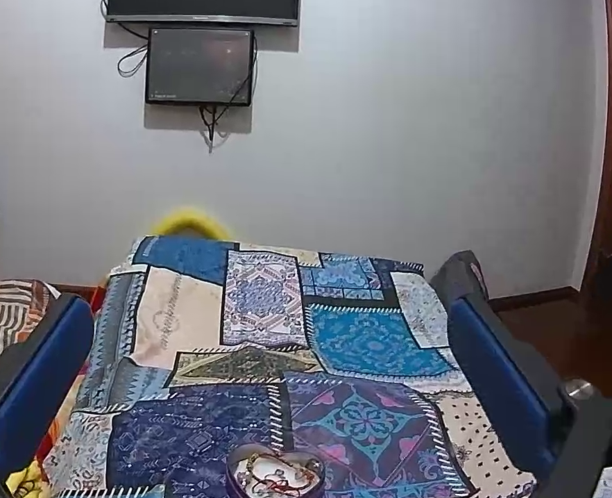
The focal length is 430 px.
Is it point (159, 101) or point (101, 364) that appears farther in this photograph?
point (159, 101)

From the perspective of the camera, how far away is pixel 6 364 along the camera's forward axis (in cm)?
7.8

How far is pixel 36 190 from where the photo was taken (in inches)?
58.44

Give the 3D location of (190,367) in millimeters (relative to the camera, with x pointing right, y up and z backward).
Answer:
(-184, -199, -664)

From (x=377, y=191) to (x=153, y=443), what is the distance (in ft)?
4.86

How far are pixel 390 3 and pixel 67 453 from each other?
70.13 inches

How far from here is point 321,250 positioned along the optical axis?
180.0cm

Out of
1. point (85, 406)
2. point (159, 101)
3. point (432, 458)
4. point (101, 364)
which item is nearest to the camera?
point (432, 458)

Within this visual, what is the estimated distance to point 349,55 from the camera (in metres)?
1.55

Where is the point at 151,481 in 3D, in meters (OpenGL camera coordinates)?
(-0.159, -0.262, -0.396)

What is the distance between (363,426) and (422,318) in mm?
493

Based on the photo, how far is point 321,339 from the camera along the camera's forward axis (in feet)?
2.76

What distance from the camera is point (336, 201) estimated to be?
1.74m

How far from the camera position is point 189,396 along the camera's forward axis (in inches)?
20.19

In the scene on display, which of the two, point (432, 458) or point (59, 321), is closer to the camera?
point (59, 321)

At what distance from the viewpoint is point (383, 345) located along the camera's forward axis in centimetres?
84.0

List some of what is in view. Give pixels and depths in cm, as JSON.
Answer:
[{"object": "blue patchwork cloth", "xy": [339, 341], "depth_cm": 83.9}, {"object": "heart-shaped purple tin", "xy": [275, 485], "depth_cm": 38.6}]

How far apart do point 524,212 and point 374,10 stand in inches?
48.35
